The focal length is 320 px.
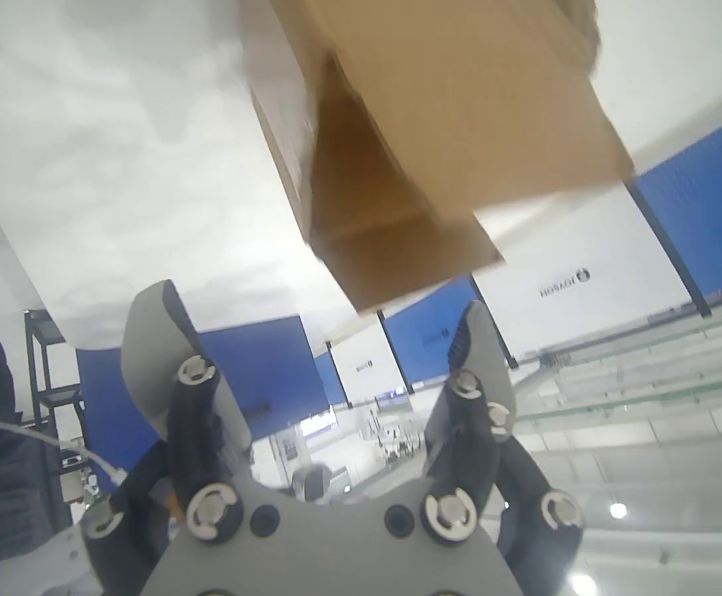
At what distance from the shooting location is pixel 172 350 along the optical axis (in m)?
0.089

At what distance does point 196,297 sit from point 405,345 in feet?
12.254

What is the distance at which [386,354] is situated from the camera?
13.793 ft

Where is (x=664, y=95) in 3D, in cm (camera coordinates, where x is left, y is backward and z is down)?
(-28.4, -28.7, -18.8)

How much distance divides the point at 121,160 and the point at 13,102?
0.048 metres

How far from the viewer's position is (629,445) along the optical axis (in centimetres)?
419.7

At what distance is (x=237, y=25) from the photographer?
11.5 centimetres

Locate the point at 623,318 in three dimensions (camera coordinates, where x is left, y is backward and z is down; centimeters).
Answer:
(-205.7, -253.8, 16.5)

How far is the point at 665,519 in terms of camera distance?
330.4 cm

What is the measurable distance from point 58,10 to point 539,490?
0.199 meters

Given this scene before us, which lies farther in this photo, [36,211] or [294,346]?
[294,346]

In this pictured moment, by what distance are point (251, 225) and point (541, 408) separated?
6.194 metres

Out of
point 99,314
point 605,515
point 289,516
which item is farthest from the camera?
point 605,515

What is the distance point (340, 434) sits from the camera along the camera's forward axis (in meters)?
5.738

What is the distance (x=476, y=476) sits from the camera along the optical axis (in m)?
0.069

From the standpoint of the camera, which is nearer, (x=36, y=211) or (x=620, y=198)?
(x=36, y=211)

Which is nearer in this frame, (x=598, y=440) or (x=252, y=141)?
(x=252, y=141)

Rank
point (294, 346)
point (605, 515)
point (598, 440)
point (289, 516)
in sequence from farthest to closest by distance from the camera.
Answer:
point (598, 440), point (605, 515), point (294, 346), point (289, 516)

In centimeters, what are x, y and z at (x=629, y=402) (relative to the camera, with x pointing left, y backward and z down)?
(-352.2, -419.6, 137.0)

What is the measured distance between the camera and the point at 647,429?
4.184m

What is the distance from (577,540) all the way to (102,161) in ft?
0.744

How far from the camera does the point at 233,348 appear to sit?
552 mm

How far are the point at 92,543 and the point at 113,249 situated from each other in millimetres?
208
